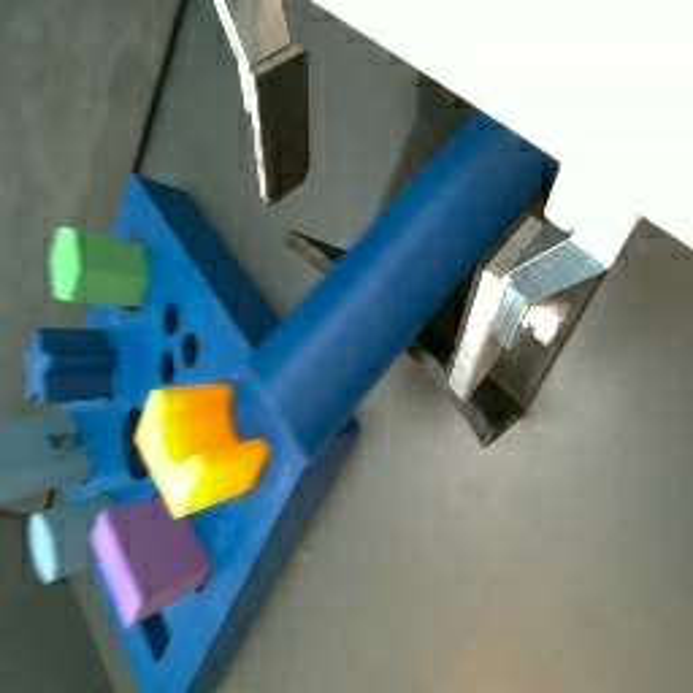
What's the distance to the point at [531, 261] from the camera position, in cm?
10.2 cm
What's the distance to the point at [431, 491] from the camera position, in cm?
24.9 cm
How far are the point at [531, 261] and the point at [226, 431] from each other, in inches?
8.1 in
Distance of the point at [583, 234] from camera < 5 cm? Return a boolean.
false
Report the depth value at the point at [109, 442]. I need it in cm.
34.6 cm
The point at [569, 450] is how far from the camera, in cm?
21.0 cm
